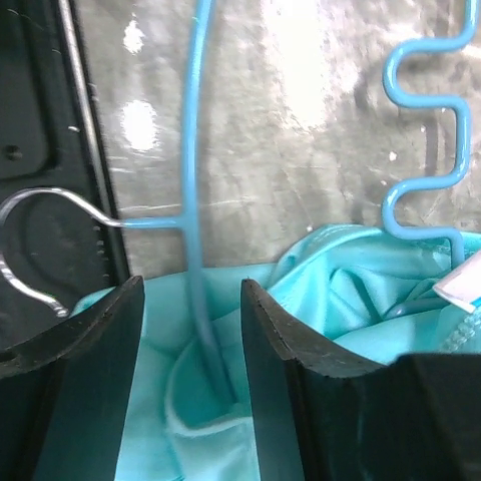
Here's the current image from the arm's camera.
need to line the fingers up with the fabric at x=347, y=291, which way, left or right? right
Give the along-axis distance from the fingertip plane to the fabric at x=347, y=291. 0.6 centimetres
